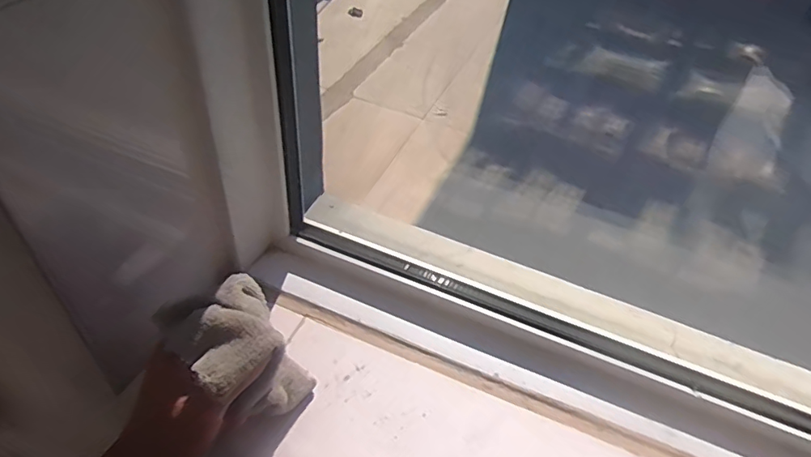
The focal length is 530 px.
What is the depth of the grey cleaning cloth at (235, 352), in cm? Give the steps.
Opposite edges: (201, 296), (271, 415)
True size ≈ 10.3 cm
Apparent size = √((271 − 201)² + (415 − 296)²) = 138 px
Depth = focal length × true size ÷ apparent size = 530 × 10.3 ÷ 138 = 39.6 cm
